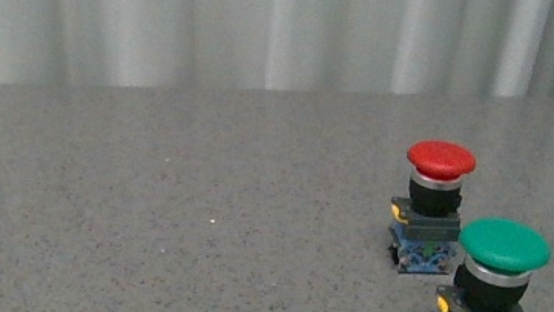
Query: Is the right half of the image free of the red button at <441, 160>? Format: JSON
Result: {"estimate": "no"}
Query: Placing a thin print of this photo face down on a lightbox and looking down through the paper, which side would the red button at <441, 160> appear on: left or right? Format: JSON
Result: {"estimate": "left"}
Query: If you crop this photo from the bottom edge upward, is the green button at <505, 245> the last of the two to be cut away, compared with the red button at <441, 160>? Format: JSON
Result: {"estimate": "no"}
